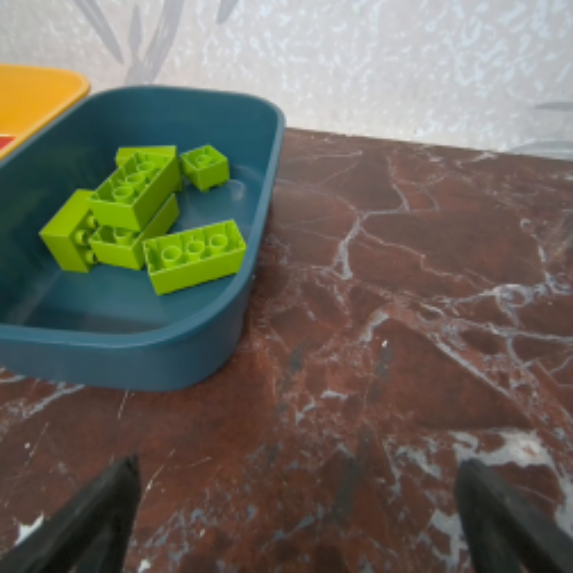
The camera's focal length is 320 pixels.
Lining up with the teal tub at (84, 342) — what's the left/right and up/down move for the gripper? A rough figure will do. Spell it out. Eight centimetres left, two centimetres up.
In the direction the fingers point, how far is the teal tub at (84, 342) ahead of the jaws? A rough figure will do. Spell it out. Four centimetres.
